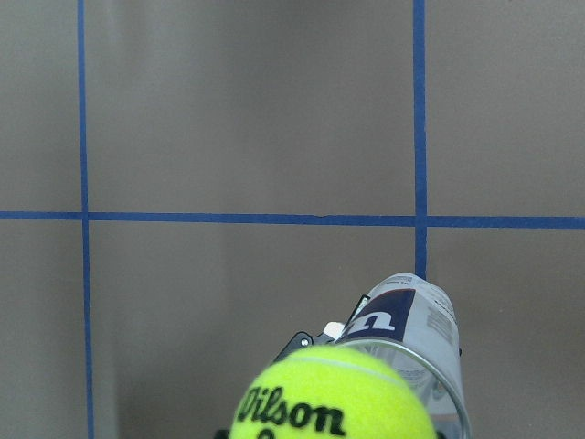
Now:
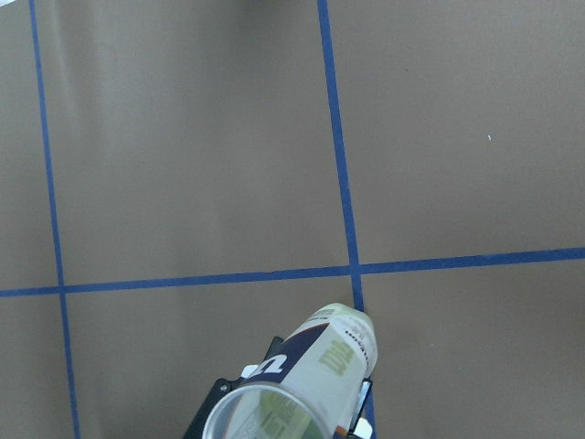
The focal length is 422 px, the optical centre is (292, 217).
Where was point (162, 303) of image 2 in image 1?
[196, 239]
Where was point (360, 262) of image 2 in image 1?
[428, 214]
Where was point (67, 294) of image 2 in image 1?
[91, 222]
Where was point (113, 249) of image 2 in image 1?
[147, 176]
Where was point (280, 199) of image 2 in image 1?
[344, 136]
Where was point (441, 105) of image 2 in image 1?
[548, 42]
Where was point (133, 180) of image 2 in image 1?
[177, 102]
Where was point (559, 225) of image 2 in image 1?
out of view
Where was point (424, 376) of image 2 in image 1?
[486, 343]
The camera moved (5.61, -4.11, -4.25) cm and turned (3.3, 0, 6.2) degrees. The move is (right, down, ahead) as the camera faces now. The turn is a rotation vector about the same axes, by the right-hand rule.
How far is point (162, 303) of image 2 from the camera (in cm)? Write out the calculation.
Same point in image 1: (196, 239)
Lens distortion: small
Corrected for the turn = (196, 239) rotated by (-3.3, 0, -6.2) degrees = (200, 274)
Disparity in x = 200 - 162 = 38 px
Pixels from centre = 200 - 292 = -92 px
Depth = (focal length × move right - pixels from centre × move ahead) / disparity = (422 × 5.61 - (-92) × (-4.25)) / 38 = (2367.42 - 391) / 38 = 1976.42 / 38 = 52.0 cm
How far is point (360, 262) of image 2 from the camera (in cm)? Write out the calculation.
Same point in image 1: (428, 214)
Lens distortion: small
Corrected for the turn = (428, 214) rotated by (-3.3, 0, -6.2) degrees = (428, 224)
Disparity in x = 428 - 360 = 68 px
Pixels from centre = 428 - 292 = 136 px
Depth = (focal length × move right - pixels from centre × move ahead) / disparity = (422 × 5.61 - 136 × (-4.25)) / 68 = (2367.42 - (-578)) / 68 = 2945.42 / 68 = 43.3 cm
